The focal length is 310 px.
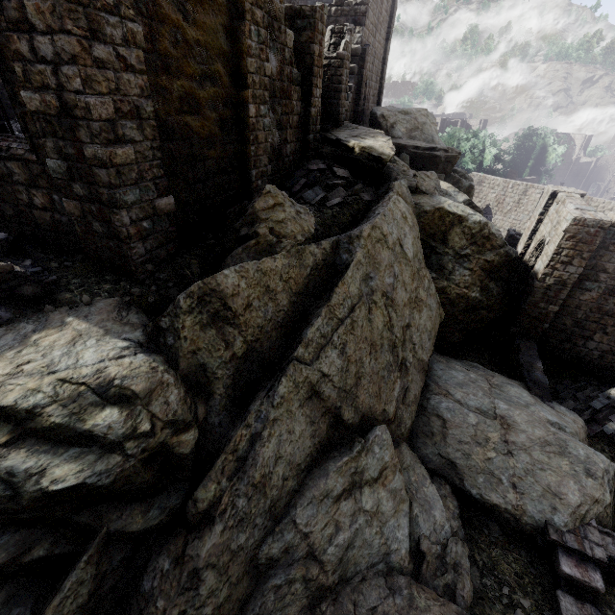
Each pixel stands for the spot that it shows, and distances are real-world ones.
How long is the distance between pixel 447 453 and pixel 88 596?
955 cm

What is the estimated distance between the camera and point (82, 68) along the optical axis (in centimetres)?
436

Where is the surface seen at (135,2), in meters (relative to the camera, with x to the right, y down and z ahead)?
(-2.85, -5.03, 5.07)

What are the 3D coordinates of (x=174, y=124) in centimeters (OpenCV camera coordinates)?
(-277, -381, 641)

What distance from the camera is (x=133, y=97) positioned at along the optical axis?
5.16m

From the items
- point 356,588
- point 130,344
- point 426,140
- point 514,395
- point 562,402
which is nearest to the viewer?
point 130,344

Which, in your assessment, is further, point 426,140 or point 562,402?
point 426,140

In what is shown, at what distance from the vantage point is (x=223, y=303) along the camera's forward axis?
5781mm

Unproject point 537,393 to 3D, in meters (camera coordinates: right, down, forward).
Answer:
(9.06, 3.39, 12.11)

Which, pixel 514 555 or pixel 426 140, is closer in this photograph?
pixel 514 555

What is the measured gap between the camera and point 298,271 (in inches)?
302

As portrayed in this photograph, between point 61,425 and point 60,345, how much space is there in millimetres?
1416

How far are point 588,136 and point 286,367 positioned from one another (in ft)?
329

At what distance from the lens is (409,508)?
7.64m

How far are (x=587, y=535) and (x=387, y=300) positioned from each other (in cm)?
802

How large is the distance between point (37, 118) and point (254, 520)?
747 centimetres

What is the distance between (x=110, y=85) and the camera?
4.77m

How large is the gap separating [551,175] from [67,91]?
70401 millimetres

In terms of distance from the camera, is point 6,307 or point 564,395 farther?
point 564,395

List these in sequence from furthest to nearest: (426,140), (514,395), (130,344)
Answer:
(426,140) > (514,395) > (130,344)

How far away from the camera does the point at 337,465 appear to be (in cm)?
655

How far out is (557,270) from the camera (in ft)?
44.2

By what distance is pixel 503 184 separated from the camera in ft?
109
